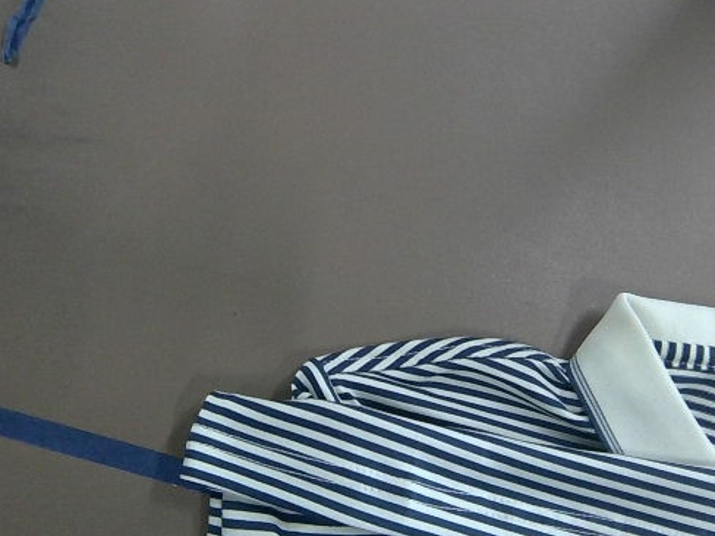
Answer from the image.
<question>Out of point [318, 21] and point [169, 434], which one is the farther away?
(a) point [318, 21]
(b) point [169, 434]</question>
<answer>a</answer>
<question>Please estimate how far point [704, 404] lies from point [6, 37].
(a) 25 centimetres
(b) 12 centimetres
(c) 17 centimetres
(d) 36 centimetres</question>
<answer>d</answer>
<question>Is point [302, 491] nearer to the camera than point [704, 404], or the other way round?
(a) point [704, 404]
(b) point [302, 491]</question>
<answer>b</answer>
<question>Need depth of point [6, 37] from the camera.
(a) 14 centimetres
(b) 30 centimetres</question>
<answer>b</answer>
<question>What's the camera's distance to point [391, 360]?
(a) 29 centimetres
(b) 4 centimetres
(c) 16 centimetres
(d) 8 centimetres</question>
<answer>a</answer>
